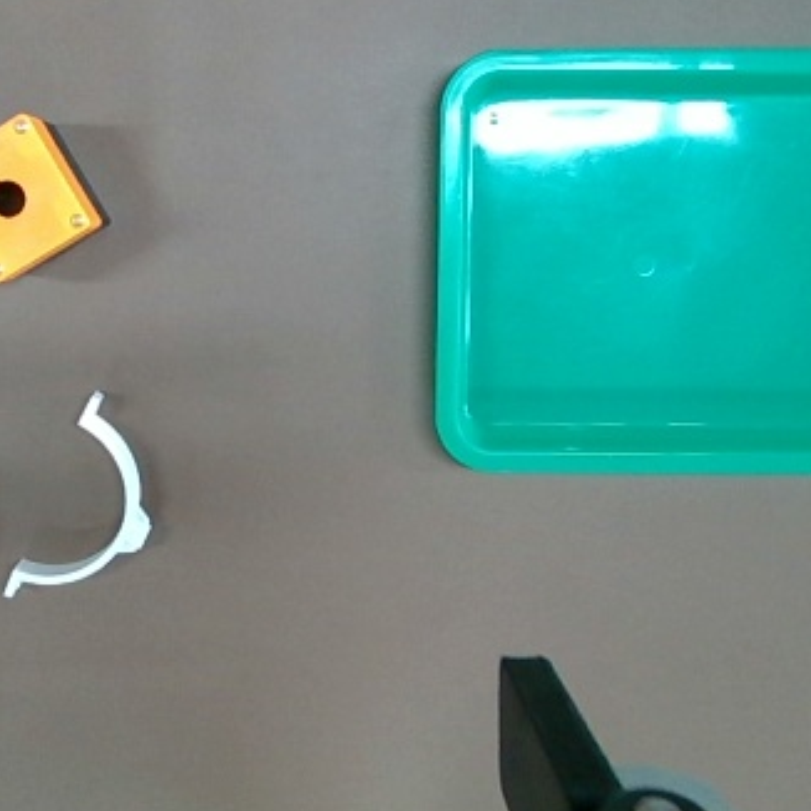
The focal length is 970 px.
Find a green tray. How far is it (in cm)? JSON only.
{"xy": [712, 250], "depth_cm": 61.6}
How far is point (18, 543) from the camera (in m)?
0.661
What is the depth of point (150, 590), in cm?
66.1
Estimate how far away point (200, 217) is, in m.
0.629
